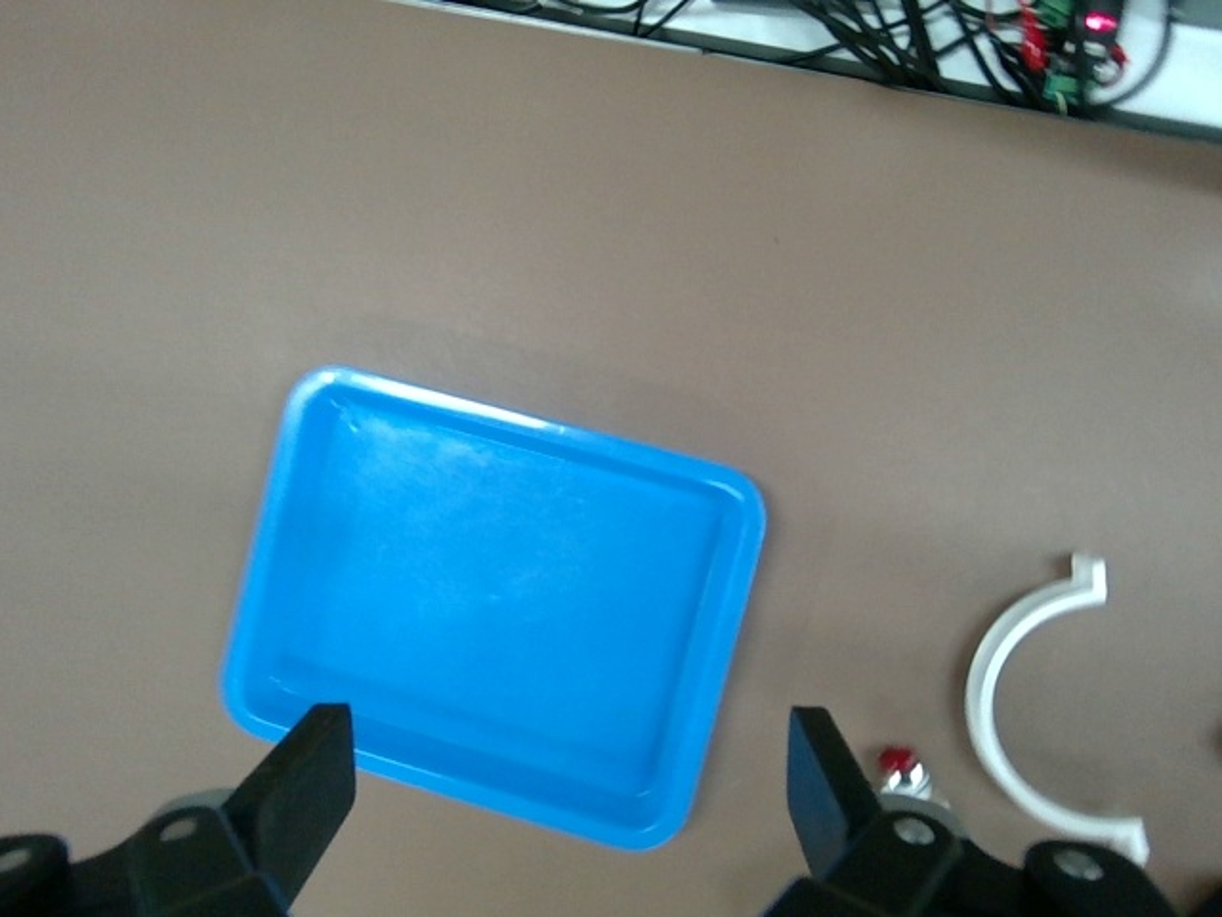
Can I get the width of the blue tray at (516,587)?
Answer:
About 33.6cm.
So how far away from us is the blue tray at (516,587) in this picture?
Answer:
That's 52.4cm.
